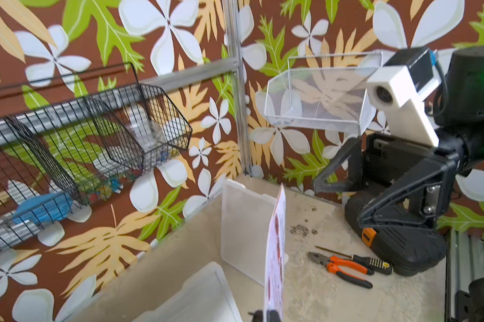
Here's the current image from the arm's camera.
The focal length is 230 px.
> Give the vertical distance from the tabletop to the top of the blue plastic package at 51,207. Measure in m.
about 0.307 meters
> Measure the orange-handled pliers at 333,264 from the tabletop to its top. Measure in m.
about 0.019 meters
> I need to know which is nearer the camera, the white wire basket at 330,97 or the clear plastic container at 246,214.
the clear plastic container
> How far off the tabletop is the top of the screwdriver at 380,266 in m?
about 0.026 meters
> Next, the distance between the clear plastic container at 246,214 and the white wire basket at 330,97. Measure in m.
about 0.410 meters
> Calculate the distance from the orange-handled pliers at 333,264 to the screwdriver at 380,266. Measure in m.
about 0.113 meters
